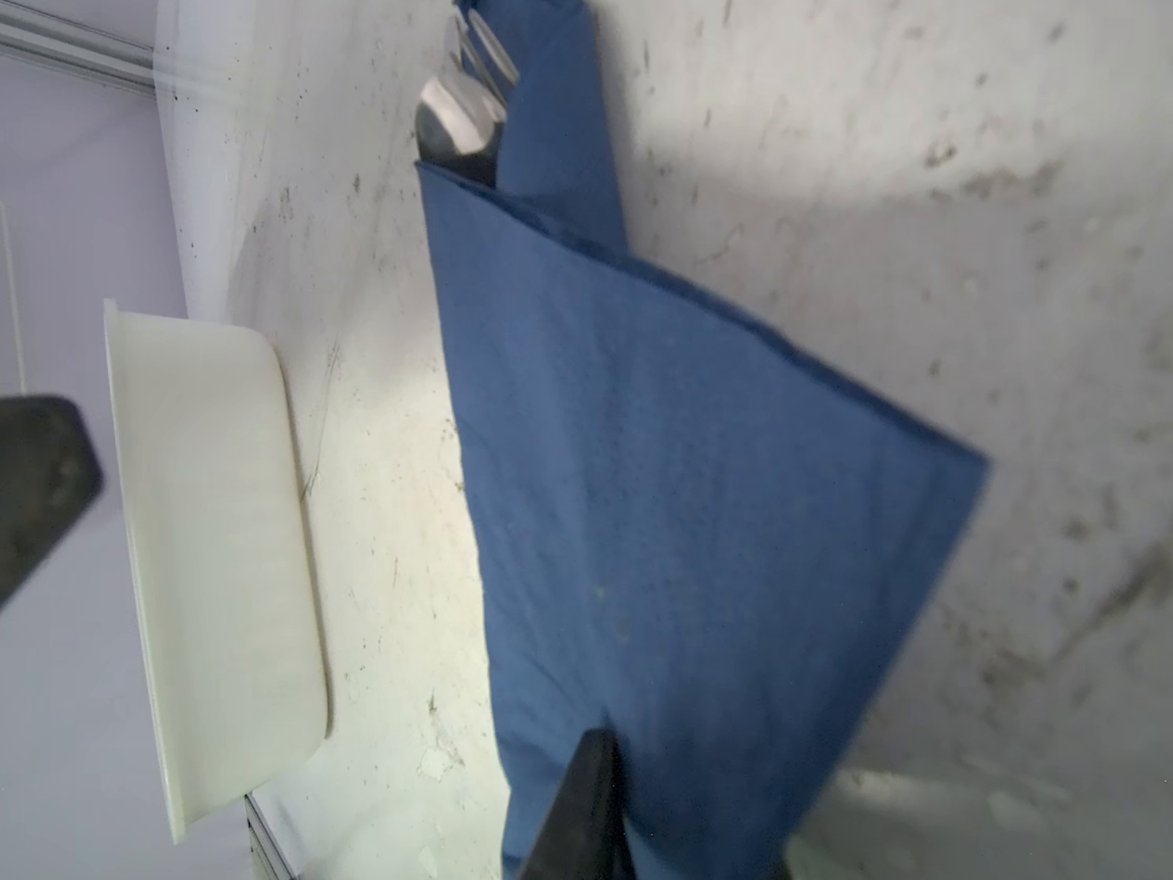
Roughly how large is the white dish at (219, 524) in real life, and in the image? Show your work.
Actual span ~ 21.1 cm
Edges: (187, 320), (250, 789)
Span in the image = sqrt((250 - 187)**2 + (789 - 320)**2) = 473 px
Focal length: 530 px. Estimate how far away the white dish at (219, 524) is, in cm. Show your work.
Depth = focal length * actual span / span in the image = 530 * 21.1 / 473 = 23.6 cm
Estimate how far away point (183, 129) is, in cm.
45.3
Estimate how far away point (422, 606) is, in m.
0.182
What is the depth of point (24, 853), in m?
0.470
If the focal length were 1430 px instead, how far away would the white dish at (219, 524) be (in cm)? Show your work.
Depth = focal length * actual span / span in the image = 1430 * 21.1 / 473 = 63.8 cm
